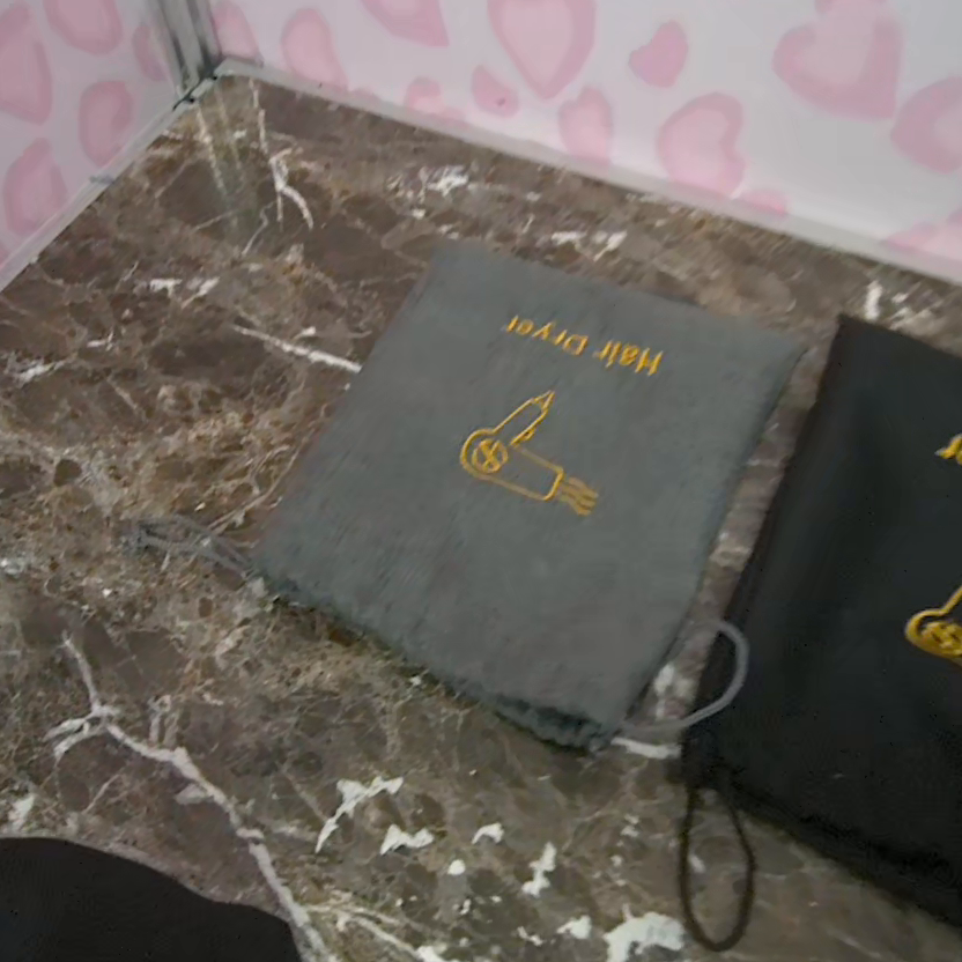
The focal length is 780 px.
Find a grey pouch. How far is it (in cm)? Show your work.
Pixel: (511, 487)
Opposite edges: (360, 376), (706, 558)
Size in the image = √((706 − 360)² + (558 − 376)²) = 391 px
Physical size ≈ 19.7 cm
Depth = focal length × physical size ÷ size in the image = 780 × 19.7 ÷ 391 = 39.3 cm
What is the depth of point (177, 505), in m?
0.404
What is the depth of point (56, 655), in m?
0.369
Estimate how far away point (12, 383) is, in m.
0.453
